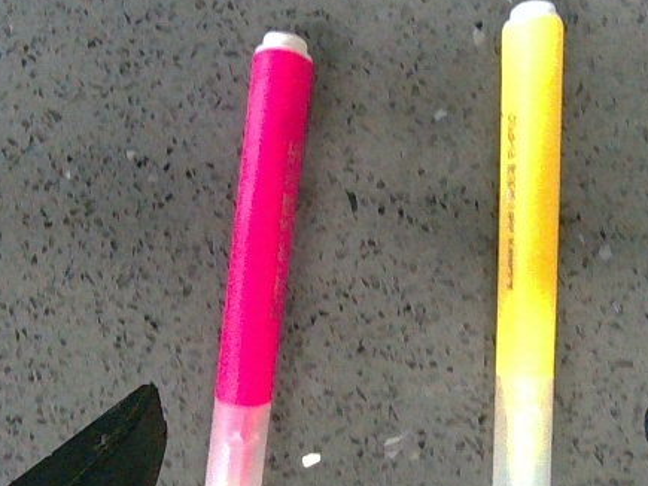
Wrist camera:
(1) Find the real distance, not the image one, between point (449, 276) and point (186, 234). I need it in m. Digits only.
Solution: 0.073
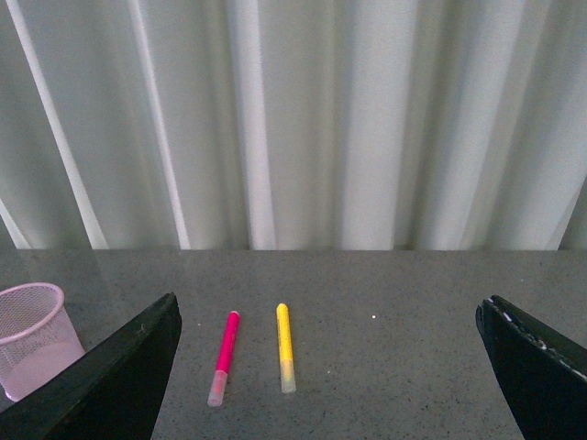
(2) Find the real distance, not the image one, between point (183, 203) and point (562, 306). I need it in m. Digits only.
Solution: 0.596
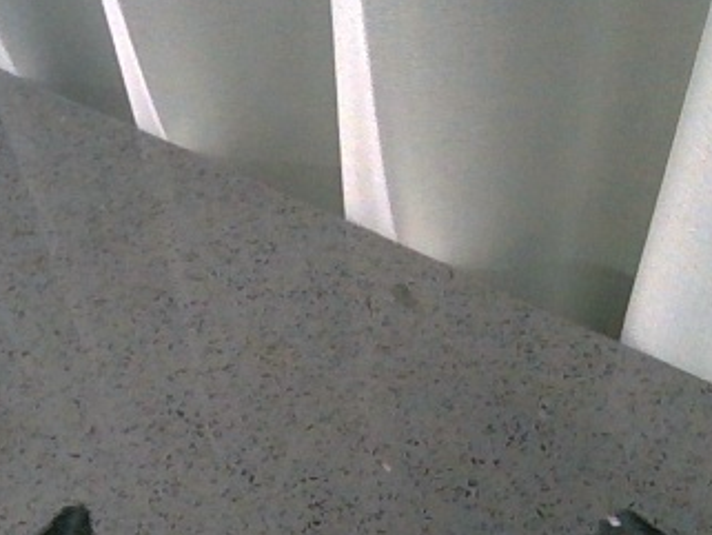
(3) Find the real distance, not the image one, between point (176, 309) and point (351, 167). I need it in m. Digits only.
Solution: 0.103
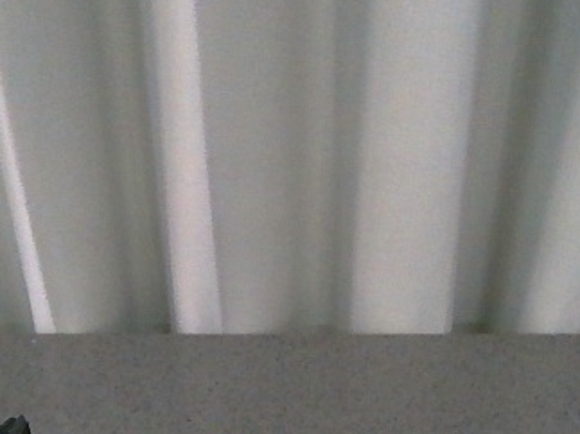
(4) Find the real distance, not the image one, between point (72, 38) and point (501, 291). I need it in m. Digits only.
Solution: 0.442
